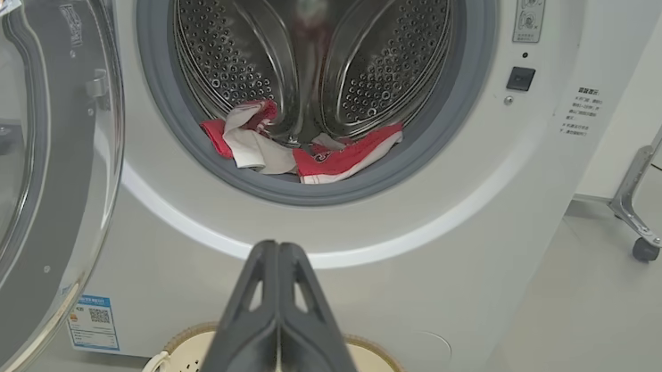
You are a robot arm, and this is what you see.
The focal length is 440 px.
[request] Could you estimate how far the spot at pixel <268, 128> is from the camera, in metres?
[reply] about 0.547m
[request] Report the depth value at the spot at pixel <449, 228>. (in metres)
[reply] about 0.486m
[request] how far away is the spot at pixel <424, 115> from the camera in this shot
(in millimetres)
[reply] about 460mm
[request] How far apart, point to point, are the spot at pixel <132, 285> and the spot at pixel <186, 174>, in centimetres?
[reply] about 16.7cm
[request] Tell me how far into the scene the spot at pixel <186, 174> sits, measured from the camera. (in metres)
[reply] about 0.462m
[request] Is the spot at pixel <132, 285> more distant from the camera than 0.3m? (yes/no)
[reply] yes
